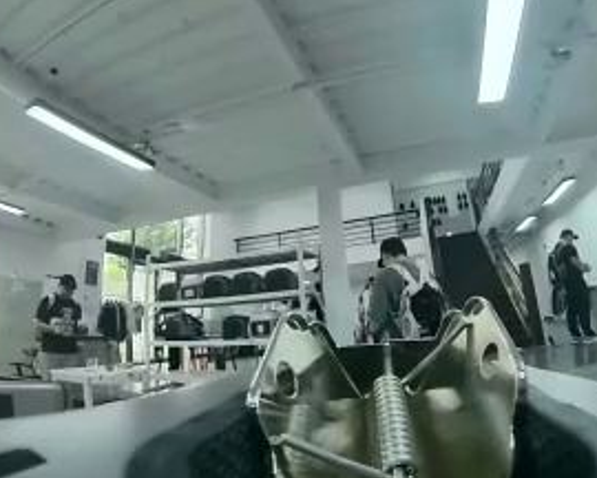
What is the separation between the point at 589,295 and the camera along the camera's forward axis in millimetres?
3207

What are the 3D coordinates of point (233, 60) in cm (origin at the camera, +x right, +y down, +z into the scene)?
(-50.6, -122.1, 219.4)

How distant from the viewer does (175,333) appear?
3681mm

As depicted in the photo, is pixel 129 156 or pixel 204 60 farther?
pixel 129 156

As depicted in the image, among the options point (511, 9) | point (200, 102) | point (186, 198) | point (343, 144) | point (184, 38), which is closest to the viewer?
point (511, 9)

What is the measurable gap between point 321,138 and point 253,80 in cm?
104.3

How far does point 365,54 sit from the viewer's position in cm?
208.6

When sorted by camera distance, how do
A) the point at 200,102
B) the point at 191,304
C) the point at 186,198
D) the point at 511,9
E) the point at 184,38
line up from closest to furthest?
the point at 511,9 < the point at 184,38 < the point at 200,102 < the point at 191,304 < the point at 186,198

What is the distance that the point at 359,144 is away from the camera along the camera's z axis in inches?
133.32

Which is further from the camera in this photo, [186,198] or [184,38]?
[186,198]

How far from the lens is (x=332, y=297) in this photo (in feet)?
11.418

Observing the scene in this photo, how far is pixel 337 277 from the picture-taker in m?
3.511

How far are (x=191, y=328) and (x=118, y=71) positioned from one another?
2.614 meters

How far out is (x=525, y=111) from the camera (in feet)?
8.530

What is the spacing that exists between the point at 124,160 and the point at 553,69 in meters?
3.745

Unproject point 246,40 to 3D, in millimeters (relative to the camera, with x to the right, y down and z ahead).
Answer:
(-395, -1269, 2006)

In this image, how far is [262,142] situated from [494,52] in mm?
2374

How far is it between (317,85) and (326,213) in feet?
5.842

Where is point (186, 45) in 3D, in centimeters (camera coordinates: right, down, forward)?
(-80.2, -124.6, 204.4)

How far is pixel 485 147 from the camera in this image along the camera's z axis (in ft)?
9.989

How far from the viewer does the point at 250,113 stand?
2.839m

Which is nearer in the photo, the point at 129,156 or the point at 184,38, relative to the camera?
the point at 184,38

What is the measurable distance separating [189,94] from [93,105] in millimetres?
889
